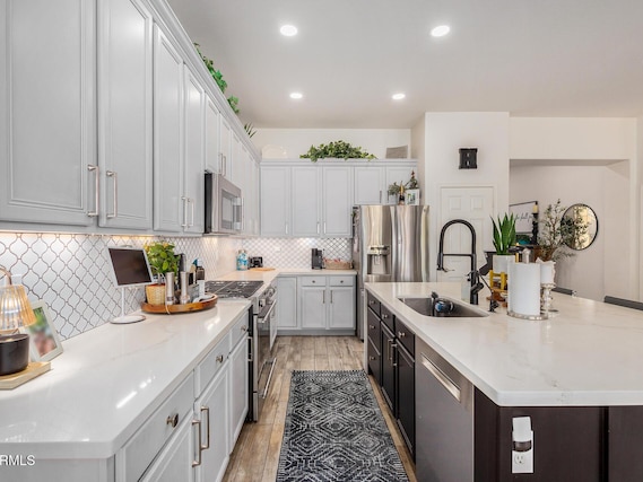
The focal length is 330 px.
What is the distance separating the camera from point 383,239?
429 centimetres

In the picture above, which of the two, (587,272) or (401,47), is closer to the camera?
(401,47)

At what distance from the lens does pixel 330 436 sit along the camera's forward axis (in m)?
2.23

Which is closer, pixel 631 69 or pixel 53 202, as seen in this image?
pixel 53 202

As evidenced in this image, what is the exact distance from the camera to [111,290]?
175 centimetres

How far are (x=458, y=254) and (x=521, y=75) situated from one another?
2.14 m

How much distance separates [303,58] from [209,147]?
1.33 meters

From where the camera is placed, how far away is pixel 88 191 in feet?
3.74

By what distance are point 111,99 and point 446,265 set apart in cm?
422

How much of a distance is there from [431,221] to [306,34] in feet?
9.21

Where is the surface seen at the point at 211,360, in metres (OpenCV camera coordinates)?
(-0.50, 0.54, 1.49)

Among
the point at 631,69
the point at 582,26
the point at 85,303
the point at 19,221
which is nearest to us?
the point at 19,221

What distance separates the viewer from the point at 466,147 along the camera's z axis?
4.50 meters

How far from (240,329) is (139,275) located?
67 centimetres

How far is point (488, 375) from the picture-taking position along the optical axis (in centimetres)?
106

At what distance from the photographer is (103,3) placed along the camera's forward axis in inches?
48.7

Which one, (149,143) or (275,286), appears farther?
(275,286)

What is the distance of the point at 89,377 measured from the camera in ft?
3.35

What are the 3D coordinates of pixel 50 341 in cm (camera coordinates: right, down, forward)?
(-96, 36, 116)

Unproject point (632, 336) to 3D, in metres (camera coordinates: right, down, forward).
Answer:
(1.34, 0.42, 1.45)

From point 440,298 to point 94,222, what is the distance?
2128 millimetres

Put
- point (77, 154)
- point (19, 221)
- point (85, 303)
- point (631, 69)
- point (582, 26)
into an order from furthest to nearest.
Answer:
point (631, 69) → point (582, 26) → point (85, 303) → point (77, 154) → point (19, 221)

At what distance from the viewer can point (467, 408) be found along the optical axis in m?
1.16
